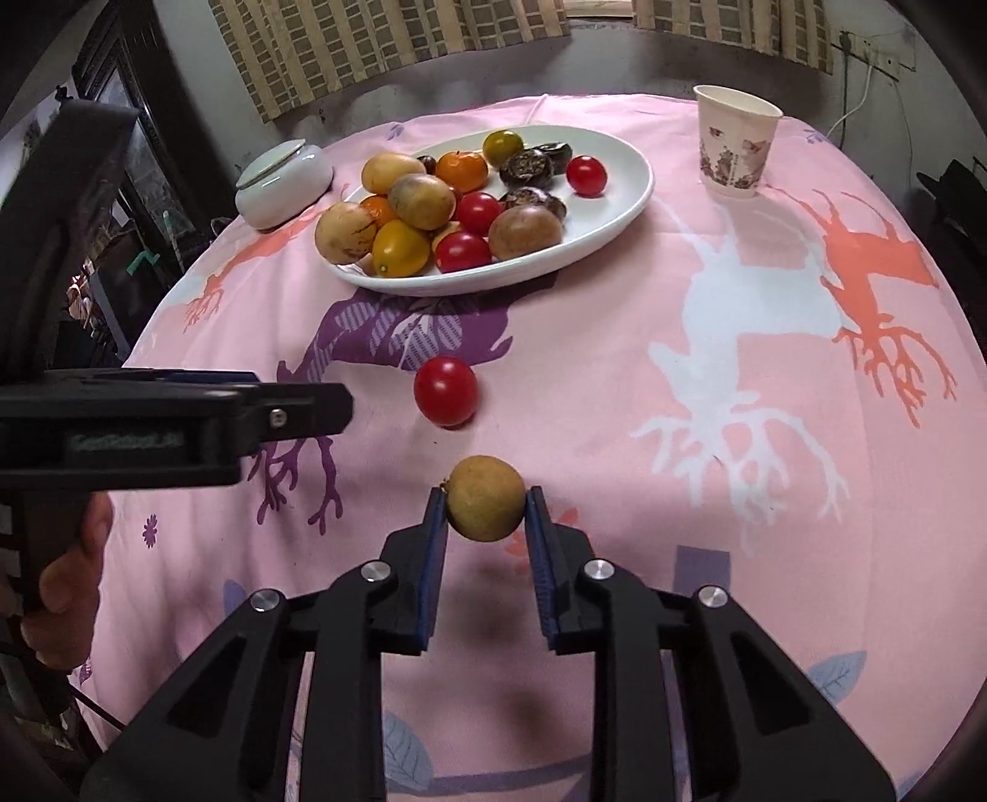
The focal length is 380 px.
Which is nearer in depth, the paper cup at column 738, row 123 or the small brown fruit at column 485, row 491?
the small brown fruit
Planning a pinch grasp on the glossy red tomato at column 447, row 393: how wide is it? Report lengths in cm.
2.9cm
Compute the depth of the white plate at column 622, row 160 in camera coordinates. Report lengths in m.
0.242m
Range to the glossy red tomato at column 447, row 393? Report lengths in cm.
16.5cm
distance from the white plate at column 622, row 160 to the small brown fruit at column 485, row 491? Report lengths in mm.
275mm
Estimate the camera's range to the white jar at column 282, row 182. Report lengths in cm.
35.3cm
